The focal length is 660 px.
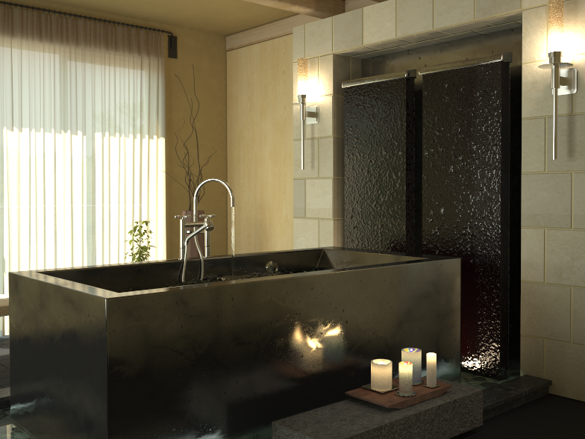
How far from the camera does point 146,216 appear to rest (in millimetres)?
5972

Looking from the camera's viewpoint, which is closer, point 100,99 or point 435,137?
point 435,137

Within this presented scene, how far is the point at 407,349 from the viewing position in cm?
312

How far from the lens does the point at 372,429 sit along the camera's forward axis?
2.60 m

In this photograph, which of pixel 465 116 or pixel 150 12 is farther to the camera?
pixel 150 12

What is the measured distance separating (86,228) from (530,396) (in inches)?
148

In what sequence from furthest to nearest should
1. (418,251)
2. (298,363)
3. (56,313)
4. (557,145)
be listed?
(418,251), (557,145), (298,363), (56,313)

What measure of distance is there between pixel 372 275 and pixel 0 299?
2723 millimetres

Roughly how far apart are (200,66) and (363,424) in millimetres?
4475

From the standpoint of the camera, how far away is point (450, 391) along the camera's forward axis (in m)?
3.06

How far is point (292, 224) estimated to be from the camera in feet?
19.0

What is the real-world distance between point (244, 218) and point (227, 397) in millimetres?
3689

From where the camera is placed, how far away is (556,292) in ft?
11.8

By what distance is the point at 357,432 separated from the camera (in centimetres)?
255

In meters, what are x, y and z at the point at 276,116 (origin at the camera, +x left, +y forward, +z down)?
(0.14, 5.93, -0.93)

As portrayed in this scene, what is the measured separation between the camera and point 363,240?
473cm

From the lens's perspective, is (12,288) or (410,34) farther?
(410,34)

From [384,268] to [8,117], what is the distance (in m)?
3.39

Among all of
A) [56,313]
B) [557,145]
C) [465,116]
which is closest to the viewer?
[56,313]

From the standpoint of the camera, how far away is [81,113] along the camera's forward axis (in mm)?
5554

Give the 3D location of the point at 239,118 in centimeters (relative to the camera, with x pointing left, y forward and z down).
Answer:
(50, 636, -97)

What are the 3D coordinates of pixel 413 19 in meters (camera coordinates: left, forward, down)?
(-0.79, 4.30, -1.31)

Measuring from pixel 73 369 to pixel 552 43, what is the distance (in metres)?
2.80
